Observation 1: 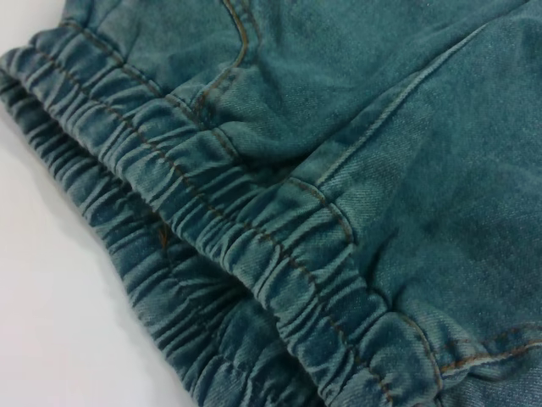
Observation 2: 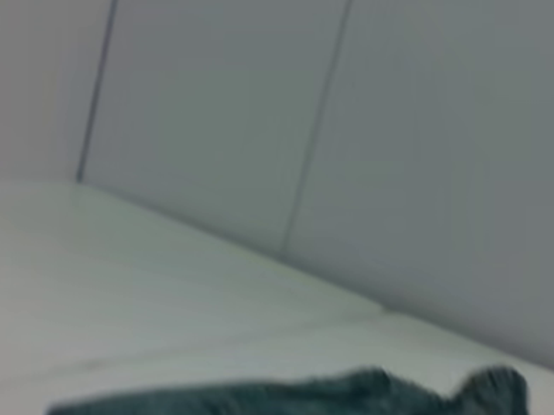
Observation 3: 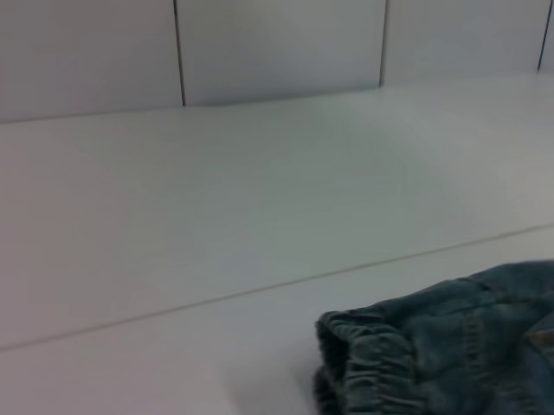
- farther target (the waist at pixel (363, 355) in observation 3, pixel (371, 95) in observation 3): Pixel (371, 95) in observation 3.
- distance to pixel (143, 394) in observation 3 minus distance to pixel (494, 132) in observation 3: -44.6 cm.
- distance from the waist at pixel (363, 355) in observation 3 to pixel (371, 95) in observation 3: 77.1 cm.
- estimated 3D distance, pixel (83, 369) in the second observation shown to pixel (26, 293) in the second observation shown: 15.6 cm.
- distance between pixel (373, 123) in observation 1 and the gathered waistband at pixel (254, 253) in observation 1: 7.9 cm.
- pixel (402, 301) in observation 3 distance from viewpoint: 32.2 cm.
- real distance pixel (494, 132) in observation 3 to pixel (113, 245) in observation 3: 56.1 cm.
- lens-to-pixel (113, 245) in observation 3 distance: 48.1 cm.
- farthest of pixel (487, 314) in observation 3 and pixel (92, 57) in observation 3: Pixel (92, 57) in observation 3.
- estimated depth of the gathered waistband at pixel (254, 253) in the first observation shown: 18.2 cm.
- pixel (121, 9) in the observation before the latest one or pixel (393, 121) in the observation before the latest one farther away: Pixel (121, 9) in the observation before the latest one.
